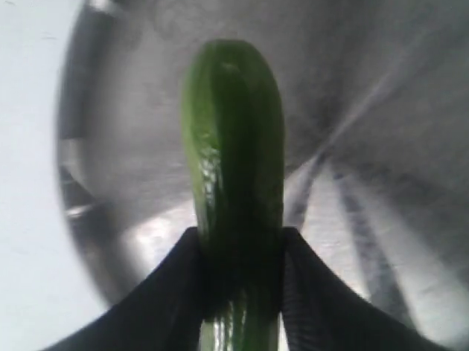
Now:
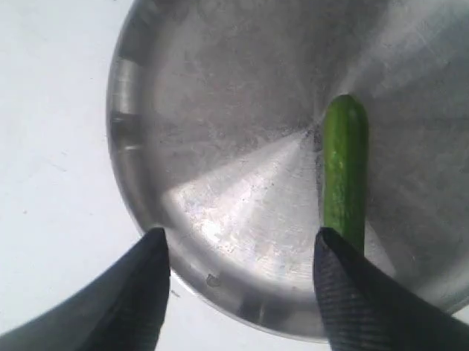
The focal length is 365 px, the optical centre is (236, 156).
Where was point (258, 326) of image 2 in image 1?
out of view
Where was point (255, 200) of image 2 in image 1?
hidden
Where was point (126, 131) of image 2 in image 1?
[82, 196]
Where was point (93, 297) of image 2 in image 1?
on the gripper
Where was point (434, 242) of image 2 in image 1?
out of view
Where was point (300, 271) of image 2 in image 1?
hidden
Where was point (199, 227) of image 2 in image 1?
hidden
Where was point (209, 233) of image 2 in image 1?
hidden
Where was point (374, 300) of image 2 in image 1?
on the gripper
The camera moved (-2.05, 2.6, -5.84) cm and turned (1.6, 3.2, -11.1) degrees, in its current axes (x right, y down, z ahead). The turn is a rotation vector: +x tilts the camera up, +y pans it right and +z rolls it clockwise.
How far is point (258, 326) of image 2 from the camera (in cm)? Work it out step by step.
Match in image 1: out of view, so can't triangulate
Estimated depth ≈ 23.1 cm
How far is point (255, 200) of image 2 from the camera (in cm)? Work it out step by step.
Match in image 1: hidden, so can't triangulate
Estimated depth ≈ 23.1 cm
